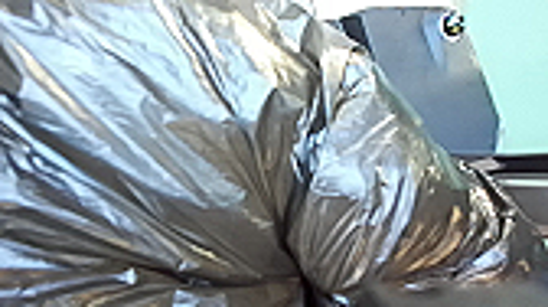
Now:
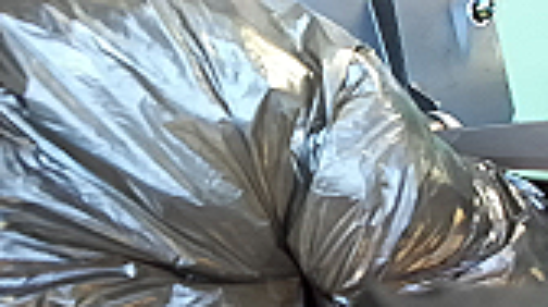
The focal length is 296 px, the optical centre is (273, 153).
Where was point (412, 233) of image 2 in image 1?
moved
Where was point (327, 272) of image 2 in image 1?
moved
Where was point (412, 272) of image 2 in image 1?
moved
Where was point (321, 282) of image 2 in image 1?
moved
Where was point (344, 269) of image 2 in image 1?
moved
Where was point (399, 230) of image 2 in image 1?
moved
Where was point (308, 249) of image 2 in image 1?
moved
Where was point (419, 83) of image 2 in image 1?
hidden
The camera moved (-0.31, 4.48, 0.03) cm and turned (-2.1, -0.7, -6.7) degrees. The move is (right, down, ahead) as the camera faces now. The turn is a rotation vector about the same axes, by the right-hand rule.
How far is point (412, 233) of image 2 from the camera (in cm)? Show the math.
Match in image 1: it moved, so can't triangulate
Depth by eye ~ 11.7 cm
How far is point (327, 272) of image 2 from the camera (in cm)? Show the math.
Match in image 1: it moved, so can't triangulate
Depth by eye ~ 11.9 cm
